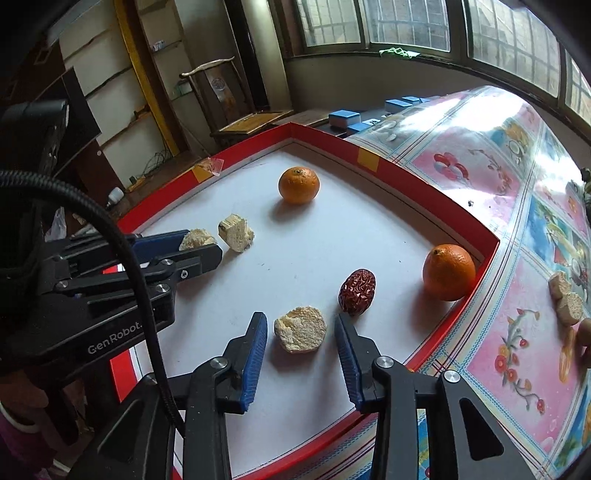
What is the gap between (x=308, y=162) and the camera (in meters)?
0.230

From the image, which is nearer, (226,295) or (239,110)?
(226,295)

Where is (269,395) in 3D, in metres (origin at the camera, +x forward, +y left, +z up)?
(0.110, 0.015, -0.074)

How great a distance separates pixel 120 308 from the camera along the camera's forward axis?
68mm

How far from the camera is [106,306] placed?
0.067m

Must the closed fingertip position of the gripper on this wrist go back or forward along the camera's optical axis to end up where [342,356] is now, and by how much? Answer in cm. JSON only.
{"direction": "back", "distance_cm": 3.2}

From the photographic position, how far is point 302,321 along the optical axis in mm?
118

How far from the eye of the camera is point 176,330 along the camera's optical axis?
0.141 meters

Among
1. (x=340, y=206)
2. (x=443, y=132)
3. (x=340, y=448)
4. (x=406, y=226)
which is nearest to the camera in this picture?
(x=340, y=448)

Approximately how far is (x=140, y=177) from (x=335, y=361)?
6.837ft

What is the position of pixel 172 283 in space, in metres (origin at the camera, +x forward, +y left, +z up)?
(0.106, 0.065, -0.011)

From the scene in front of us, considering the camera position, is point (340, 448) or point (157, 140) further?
point (157, 140)

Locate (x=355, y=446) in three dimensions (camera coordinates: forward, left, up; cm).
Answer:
(8.9, -3.1, -9.8)

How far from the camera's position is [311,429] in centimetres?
9.7

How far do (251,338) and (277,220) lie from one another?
0.111m

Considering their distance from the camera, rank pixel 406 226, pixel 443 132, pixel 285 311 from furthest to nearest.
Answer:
pixel 443 132 > pixel 406 226 > pixel 285 311

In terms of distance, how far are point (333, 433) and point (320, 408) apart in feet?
0.077

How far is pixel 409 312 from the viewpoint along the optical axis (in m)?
0.125

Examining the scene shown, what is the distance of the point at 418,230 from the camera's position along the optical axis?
0.520 feet

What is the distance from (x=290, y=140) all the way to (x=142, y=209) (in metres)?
0.199

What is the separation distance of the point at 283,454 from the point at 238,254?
139 mm

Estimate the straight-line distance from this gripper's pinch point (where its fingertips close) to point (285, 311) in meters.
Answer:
0.014

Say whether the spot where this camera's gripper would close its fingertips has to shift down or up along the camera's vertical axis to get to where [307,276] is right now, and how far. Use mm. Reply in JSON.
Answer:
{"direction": "up", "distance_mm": 27}

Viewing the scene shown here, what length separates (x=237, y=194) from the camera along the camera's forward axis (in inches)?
8.53

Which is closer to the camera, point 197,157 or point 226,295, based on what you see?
point 226,295

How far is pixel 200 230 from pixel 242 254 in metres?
0.037

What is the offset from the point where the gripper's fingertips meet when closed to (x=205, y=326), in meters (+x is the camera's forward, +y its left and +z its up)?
(0.010, 0.063, -0.006)
